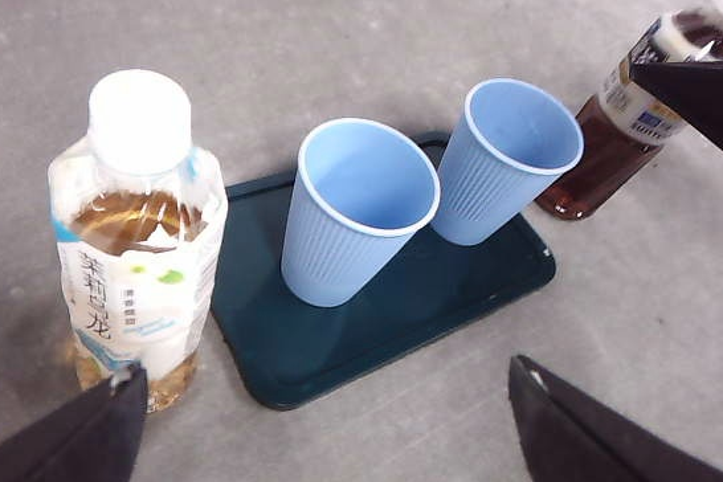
Q1. Which direction should a lid resting on the pale oolong bottle near column 137, row 195 be shifted in the image to cover the dark bottle near column 628, row 126 instead, left or right?
A1. right

Q2. To check whether a tray fits between them, you run a ruler from the dark bottle near column 628, row 126 toward the pale oolong bottle near column 137, row 195. Which way in the picture does it point, right or left?
A2. left

Q3. Assuming the white cap near column 139, row 129 and the dark bottle near column 628, row 126 were identical in real size, which would cover more pixels, the dark bottle near column 628, row 126 or the white cap near column 139, row 129?
A3. the white cap

Q4. To push the white cap near column 139, row 129 away from the gripper, which side of it should your hand go on, right or left, as seen from the camera?
A4. right

Q5. Of the left or right border of the picture, which does the white cap near column 139, row 129 sit nearer to?
A5. left

